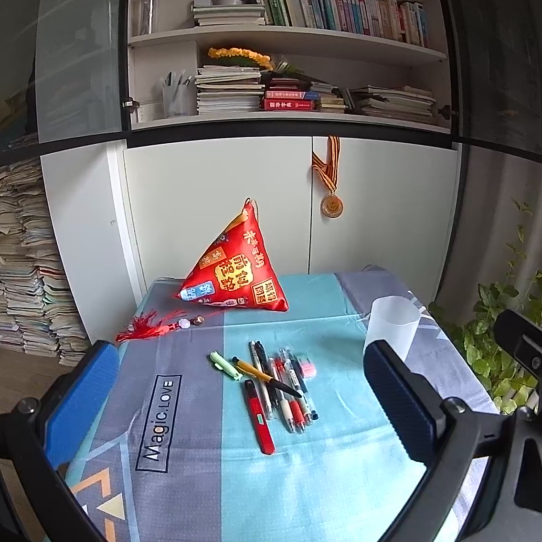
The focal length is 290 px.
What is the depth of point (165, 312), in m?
0.55
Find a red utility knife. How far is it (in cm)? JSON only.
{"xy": [255, 407], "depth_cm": 34.7}
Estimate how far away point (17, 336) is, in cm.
104.4
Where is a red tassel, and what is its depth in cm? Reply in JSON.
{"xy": [141, 329], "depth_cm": 49.9}
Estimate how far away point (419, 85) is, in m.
0.82
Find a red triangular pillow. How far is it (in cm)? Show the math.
Pixel: (234, 273)
Edges: (182, 284), (267, 255)
Size in pixels = √((267 - 182)² + (284 - 255)²) = 90 px
Real size ≈ 15.9 cm
Depth = focal length · real size / size in pixels = 290 · 15.9 / 90 = 51.2 cm
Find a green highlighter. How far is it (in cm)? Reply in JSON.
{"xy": [215, 357], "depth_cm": 42.9}
